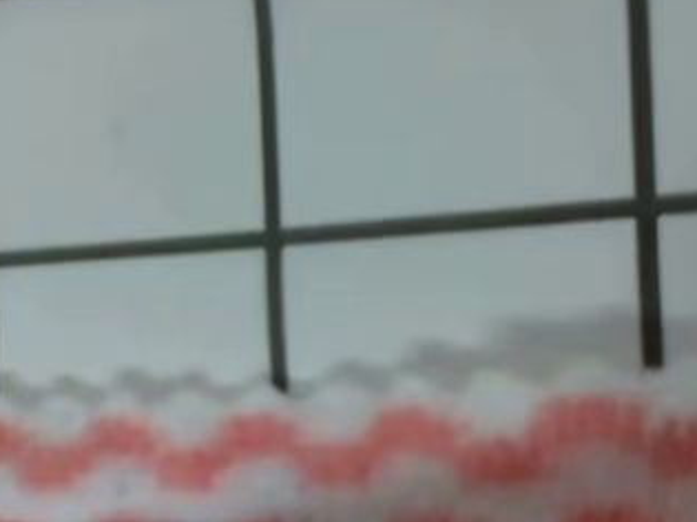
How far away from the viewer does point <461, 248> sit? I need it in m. 0.172 meters.
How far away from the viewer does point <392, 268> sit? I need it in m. 0.175 meters.
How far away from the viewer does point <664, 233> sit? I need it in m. 0.164 meters.
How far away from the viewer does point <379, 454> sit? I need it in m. 0.172 meters.
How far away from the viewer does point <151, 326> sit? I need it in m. 0.188 meters.
